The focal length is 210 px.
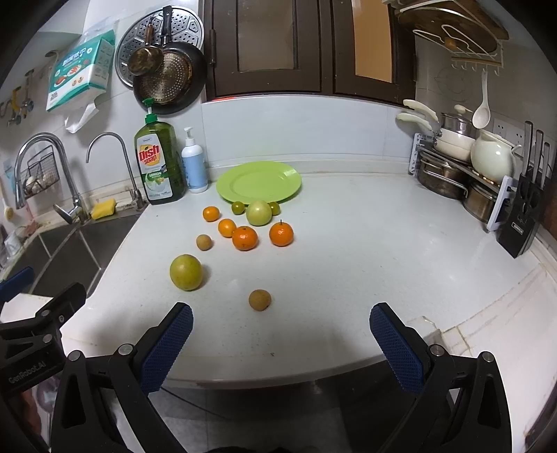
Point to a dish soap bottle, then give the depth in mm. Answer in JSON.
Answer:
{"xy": [159, 164], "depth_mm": 457}

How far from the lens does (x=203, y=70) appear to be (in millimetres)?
417

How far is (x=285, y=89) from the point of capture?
1.821ft

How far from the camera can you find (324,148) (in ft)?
2.056

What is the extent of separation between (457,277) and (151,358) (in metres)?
0.420

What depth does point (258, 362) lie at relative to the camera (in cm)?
20.3

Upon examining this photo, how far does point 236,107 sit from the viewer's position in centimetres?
51.7

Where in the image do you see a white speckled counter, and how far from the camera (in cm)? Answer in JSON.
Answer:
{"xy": [348, 261], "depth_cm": 32.9}

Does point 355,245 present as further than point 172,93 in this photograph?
No

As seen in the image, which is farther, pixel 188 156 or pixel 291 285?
pixel 188 156

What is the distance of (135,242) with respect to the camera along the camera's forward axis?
1.256 feet

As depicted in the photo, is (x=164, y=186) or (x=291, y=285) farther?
(x=164, y=186)

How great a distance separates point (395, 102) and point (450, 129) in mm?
239

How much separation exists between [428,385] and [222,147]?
66.6 cm

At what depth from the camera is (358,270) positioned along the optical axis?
311mm

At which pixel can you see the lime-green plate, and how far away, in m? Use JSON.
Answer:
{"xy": [289, 174], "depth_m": 0.569}

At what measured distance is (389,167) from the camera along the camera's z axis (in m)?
0.673

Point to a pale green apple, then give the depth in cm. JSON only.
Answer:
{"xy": [258, 213], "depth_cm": 39.7}

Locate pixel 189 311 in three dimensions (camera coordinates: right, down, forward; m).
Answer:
(-0.049, 0.038, 0.102)

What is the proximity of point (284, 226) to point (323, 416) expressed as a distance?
735 millimetres

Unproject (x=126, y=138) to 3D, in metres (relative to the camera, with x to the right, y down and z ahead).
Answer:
(-0.489, -0.319, 0.489)

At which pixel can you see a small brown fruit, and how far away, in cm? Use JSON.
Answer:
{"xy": [259, 300], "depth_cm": 25.1}
